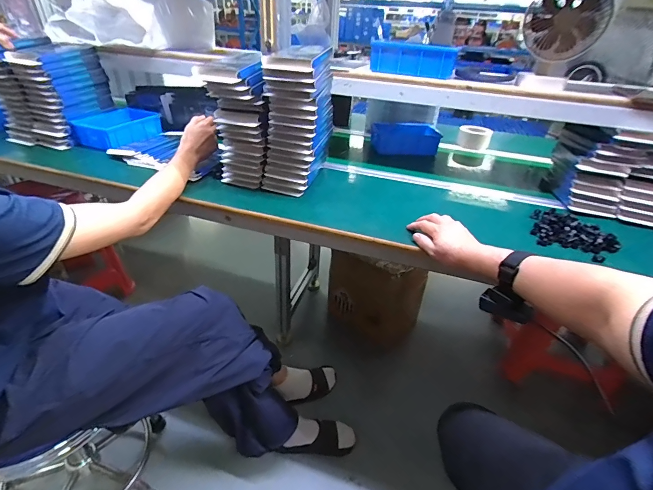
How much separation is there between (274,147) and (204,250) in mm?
1610

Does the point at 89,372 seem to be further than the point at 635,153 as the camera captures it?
No

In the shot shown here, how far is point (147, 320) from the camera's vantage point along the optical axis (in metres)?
0.674

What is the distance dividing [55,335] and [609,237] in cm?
106.7

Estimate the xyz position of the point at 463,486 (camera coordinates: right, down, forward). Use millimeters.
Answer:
(254, 447, 643)

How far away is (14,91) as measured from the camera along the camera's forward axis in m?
0.883

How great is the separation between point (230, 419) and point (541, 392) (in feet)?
3.096

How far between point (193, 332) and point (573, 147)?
979 mm

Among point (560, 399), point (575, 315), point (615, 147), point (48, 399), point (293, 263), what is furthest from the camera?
point (293, 263)

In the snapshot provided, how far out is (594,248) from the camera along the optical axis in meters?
0.667

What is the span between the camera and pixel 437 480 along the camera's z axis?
3.054 feet

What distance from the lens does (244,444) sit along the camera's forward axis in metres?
0.891

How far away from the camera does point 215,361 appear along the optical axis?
73.7cm

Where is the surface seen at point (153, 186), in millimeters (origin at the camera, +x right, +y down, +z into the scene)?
(-336, -114, 672)

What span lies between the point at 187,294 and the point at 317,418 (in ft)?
1.979

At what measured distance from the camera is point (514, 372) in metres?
1.131

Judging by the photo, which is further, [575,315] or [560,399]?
[560,399]

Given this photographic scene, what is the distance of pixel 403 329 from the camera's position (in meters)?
1.287

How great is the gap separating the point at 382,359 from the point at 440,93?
794mm

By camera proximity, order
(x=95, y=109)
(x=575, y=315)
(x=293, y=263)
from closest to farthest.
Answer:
(x=575, y=315) → (x=95, y=109) → (x=293, y=263)

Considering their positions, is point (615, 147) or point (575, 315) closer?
point (575, 315)

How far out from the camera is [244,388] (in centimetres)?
80.8

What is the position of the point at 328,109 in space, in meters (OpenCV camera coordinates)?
(0.004, -0.306, 0.783)
